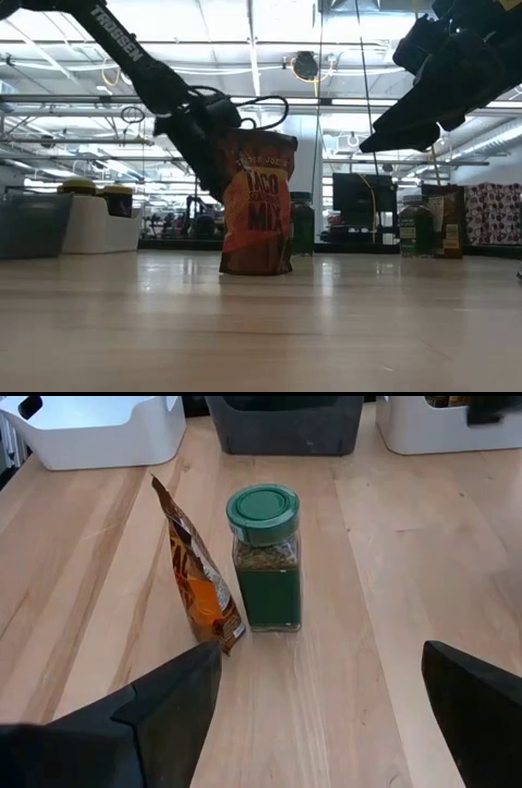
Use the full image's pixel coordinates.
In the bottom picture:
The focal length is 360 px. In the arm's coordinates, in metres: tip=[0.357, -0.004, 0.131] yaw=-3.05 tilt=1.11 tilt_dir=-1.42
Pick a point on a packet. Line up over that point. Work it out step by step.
Packet: pixel (200, 582)
Where the gripper would land: (330, 781)
Error right in the picture ~ -0.069 m
Error up in the picture ~ 0.087 m
Picture right, in the arm's axes = (cos(yaw), sin(yaw)) = (cos(-3.05), sin(-3.05)) = (-0.996, -0.091)
Picture up, in the arm's axes = (-sin(yaw), cos(yaw)) = (0.091, -0.996)
Move = error right * picture right + error up * picture up = -0.069 * (-0.996, -0.091) + 0.087 * (0.091, -0.996) = (0.077, -0.080) m
Target = tip + move = (0.357, -0.004) + (0.077, -0.080) = (0.434, -0.084) m
Length of the move = sqrt(0.077**2 + (-0.080)**2) = 0.111 m
Lined up to begin with (within 0.02 m)? 0.111 >= 0.02, so no
